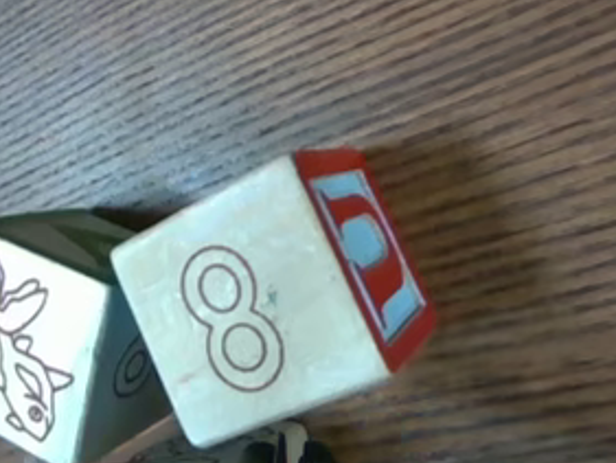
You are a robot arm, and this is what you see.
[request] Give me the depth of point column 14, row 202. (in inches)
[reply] 5.5 inches
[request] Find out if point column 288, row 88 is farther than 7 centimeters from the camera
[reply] Yes
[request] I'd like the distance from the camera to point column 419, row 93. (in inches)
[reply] 4.2 inches
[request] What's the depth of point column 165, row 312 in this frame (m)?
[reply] 0.093 meters
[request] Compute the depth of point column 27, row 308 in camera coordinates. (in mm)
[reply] 102 millimeters
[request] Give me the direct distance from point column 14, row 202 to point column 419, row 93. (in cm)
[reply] 8.4 centimeters
